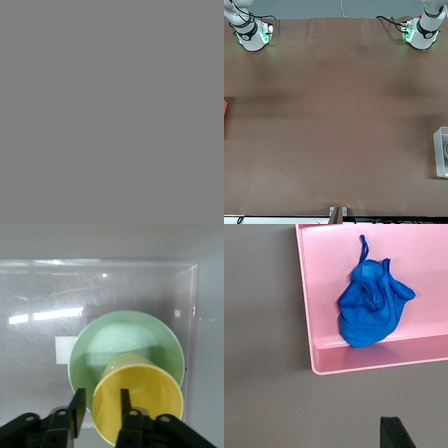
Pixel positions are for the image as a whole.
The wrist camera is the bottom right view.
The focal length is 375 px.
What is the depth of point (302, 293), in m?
0.651
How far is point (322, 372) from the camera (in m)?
0.571
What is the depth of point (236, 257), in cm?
64.2
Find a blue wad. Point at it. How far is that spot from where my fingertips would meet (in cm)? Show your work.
Where the fingertips would meet: pixel (270, 425), depth ≈ 16.4 cm
Blue wad: pixel (370, 307), depth ≈ 61.3 cm
Ahead = object depth - fingertip depth = 61.3 - 16.4 = 44.9 cm
Right of the fingertips ≈ 13.4 cm
Down from the fingertips ≈ -3.0 cm
Distance = √(ahead² + right² + down²) = √(44.9² + 13.4² + (-3.0)²) = 47.0 cm
